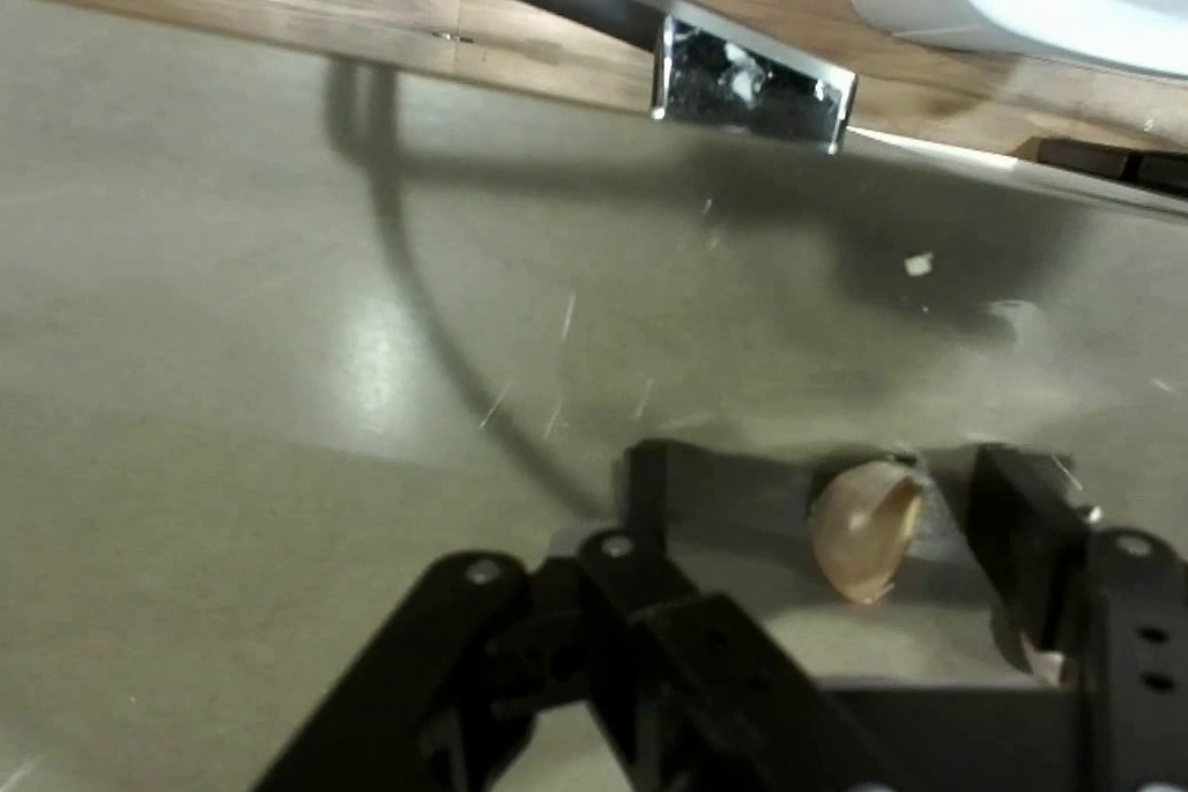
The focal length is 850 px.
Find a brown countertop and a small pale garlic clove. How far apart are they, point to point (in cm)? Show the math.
Brown countertop: at (214, 382), depth ≈ 16.7 cm
Small pale garlic clove: at (864, 532), depth ≈ 16.1 cm
Gap across the image ≈ 13.0 cm
Depth gap = 16.7 - 16.1 = 0.6 cm
Straight-line distance = sqrt(gap across the image^2 + depth gap^2) = sqrt(13.0^2 + 0.6^2) = 13.0 cm
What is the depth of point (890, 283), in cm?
15.3
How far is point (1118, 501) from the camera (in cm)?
16.5
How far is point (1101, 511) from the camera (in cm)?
16.6
